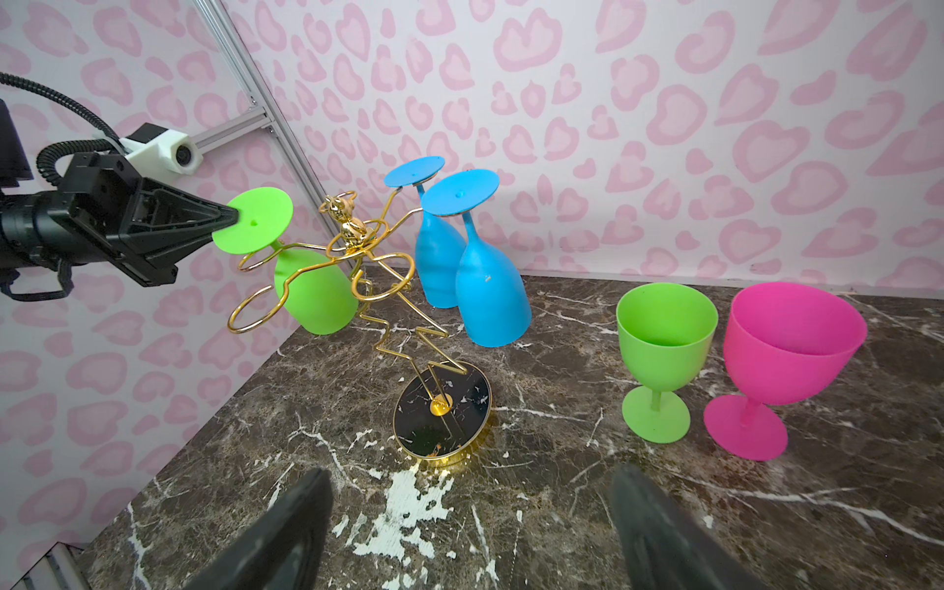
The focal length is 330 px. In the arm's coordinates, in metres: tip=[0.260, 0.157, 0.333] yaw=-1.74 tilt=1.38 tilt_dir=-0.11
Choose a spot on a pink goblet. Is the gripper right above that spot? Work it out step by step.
Pink goblet: pixel (798, 333)
Where the gripper would land: below the picture
Offset right in the picture ≈ 0.268 m
Offset up in the picture ≈ 0.180 m
Picture right, in the arm's axes = (cos(yaw), sin(yaw)) = (cos(-1.74), sin(-1.74)) = (-0.168, -0.986)
Picture up, in the arm's axes = (-sin(yaw), cos(yaw)) = (0.986, -0.168)
Move = offset right · picture right + offset up · picture up = 0.268 · (-0.168, -0.986) + 0.180 · (0.986, -0.168) = (0.132, -0.294) m
Target = tip + move = (0.260, 0.157) + (0.132, -0.294) = (0.392, -0.137) m
Distance to move = √(0.132² + (-0.294)²) = 0.322 m
Lined up (within 0.02 m)? 0.322 ≥ 0.02, so no
